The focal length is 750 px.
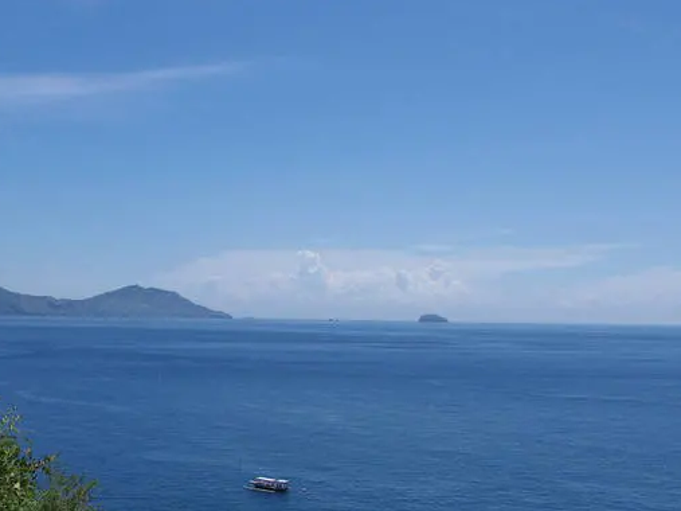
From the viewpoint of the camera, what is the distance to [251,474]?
51504 millimetres

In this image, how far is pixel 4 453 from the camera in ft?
27.6

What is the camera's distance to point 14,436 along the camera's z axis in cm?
981

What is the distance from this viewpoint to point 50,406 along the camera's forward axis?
7520 cm

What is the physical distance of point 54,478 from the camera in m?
22.3

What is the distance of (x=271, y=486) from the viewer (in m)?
46.2

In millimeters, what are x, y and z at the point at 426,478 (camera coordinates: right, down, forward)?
(5826, 15277, 51049)

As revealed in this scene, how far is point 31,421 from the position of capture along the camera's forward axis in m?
65.8

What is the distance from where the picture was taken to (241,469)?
172ft

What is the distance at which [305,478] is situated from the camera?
51.0 m
